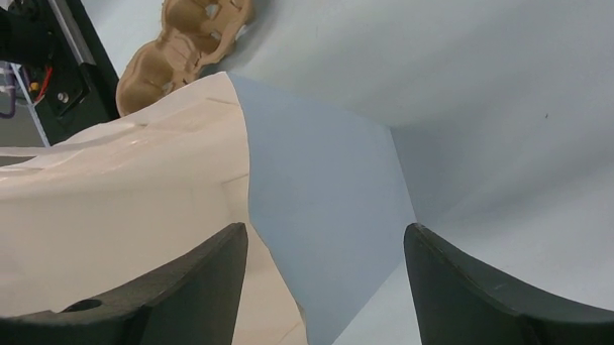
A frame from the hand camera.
Prompt: Please check if the fingers are aligned to the blue paper bag seen at [312, 204] within 3 centimetres.
Response: Yes.

Prompt: By how much should the gripper move forward to bring its tips level with the blue paper bag seen at [312, 204]? A rough figure will do. Spell it out.
Response: Three centimetres.

